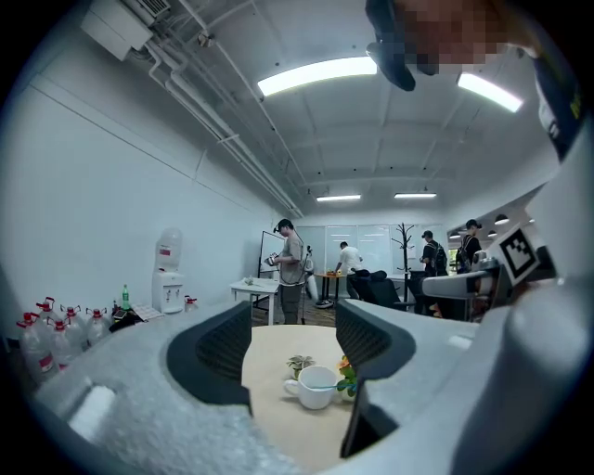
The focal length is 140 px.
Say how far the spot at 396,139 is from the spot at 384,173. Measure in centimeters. 117.4 centimeters
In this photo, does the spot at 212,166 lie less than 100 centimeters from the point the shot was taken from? No.
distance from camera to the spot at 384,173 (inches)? The spot at 384,173 sits about 138.7 inches away.
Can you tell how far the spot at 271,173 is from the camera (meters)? It's roughly 3.534 meters from the lens.
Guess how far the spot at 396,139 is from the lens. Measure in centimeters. 245.6 centimeters or so.
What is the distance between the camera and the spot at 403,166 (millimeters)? Around 3281 millimeters.
